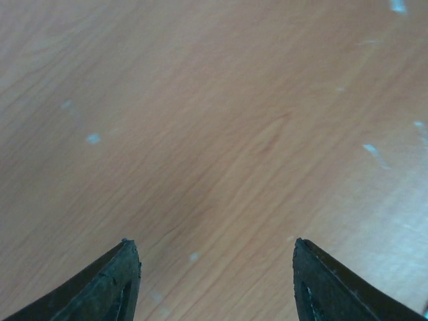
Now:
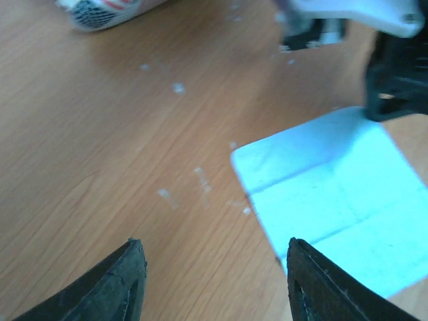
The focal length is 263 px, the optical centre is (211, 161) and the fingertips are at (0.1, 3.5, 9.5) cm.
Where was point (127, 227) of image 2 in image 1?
[325, 183]
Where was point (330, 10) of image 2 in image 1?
out of view
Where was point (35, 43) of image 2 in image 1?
out of view
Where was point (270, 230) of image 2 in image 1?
out of view
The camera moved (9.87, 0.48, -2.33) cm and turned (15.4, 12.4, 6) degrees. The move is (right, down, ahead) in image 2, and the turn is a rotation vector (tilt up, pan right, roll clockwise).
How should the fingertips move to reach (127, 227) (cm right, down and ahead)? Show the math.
Same point in image 1: (325, 183)
Lens distortion: small
Corrected for the turn = (325, 183) rotated by (-15.4, -12.4, -6) degrees = (272, 244)
Shift in x = 272 − 127 = 145 px
Pixels from centre = 272 − 211 = 61 px
Depth = (focal length × move right − pixels from centre × move ahead) / shift = (263 × 9.87 − 61 × (-2.33)) / 145 = (2595.81 − (-142.13)) / 145 = 2737.94 / 145 = 18.9 cm
Right of the camera = (x − centre x) × depth / focal length = (127 − 211) × 18.9 / 263 = -6.0 cm
Down from the camera = (y − centre y) × depth / focal length = (227 − 161) × 18.9 / 263 = 4.7 cm
Offset = (right, down, depth) − fingertips = (-6.0, 4.7, 18.9) − (0.1, 3.5, 9.5) = (-6.1, 1.2, 9.4) cm
Between the fingers? no
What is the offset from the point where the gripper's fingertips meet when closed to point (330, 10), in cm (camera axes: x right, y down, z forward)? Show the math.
Same point in image 1: out of view, so can't triangulate
Estimated depth ≈ 13.5 cm
Right of the camera ≈ 6.2 cm
Down from the camera ≈ -7.9 cm
Offset = (right, down, depth) − fingertips = (6.2, -7.9, 13.5) − (0.1, 3.5, 9.5) = (6.1, -11.4, 4.0) cm
Between the fingers? no
